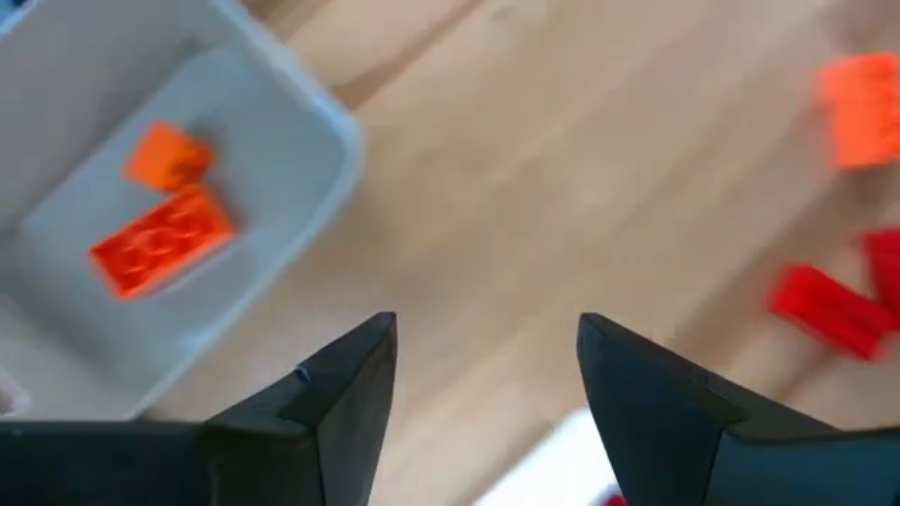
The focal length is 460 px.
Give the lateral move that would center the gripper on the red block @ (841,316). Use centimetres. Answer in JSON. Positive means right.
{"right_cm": 21.8}
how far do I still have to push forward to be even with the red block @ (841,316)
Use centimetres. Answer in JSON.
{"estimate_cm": 14.2}
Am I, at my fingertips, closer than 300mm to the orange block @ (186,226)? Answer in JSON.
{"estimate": true}
